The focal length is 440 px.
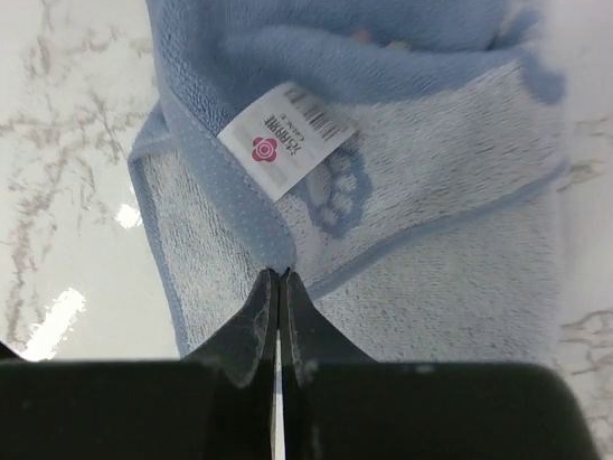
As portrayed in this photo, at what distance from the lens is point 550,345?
6.92 inches

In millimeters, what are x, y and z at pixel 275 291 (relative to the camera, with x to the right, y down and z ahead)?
(-9, 17, 123)

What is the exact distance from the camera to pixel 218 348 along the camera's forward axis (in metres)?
0.08

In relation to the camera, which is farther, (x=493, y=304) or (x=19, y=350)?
(x=19, y=350)

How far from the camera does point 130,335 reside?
22.1 centimetres

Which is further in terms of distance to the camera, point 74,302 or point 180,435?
point 74,302

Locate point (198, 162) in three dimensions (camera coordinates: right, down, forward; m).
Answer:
(-0.039, -0.024, 0.155)

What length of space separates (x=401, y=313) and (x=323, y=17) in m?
0.12

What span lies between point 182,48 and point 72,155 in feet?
0.29

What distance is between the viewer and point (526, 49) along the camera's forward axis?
0.478ft

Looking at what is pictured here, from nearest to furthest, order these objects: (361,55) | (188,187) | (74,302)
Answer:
(361,55) → (188,187) → (74,302)

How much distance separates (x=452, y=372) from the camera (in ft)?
0.11

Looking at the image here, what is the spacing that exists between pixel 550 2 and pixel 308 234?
131mm

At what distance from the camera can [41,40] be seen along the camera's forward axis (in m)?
0.19

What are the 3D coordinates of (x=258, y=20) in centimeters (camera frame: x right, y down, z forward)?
(-1.8, -7.7, 15.9)

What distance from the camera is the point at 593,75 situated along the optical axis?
0.18 m

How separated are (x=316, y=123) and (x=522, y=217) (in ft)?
0.28

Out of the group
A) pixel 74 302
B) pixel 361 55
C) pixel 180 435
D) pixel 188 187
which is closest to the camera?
pixel 180 435

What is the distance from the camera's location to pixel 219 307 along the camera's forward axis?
0.21 metres

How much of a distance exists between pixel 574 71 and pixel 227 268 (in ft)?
0.55

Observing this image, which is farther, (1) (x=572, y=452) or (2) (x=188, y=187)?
(2) (x=188, y=187)

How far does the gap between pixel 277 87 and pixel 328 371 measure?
5.43 inches

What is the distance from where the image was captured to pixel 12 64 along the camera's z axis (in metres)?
0.19
